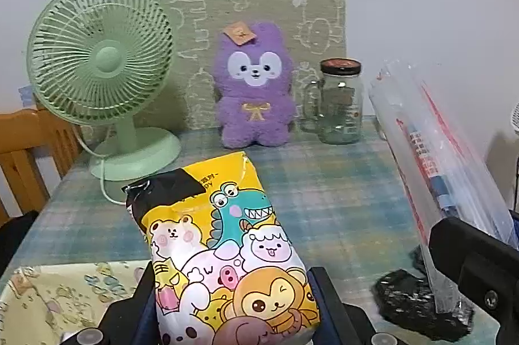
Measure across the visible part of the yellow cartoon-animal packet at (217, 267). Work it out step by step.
True size ~ 4.4 cm
Edge pixels: (156, 286), (292, 246)
Size in pixels = sqrt((292 - 156)**2 + (286 - 246)**2) = 142 px
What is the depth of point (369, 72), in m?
0.649
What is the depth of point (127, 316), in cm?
8.6
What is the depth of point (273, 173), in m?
0.535
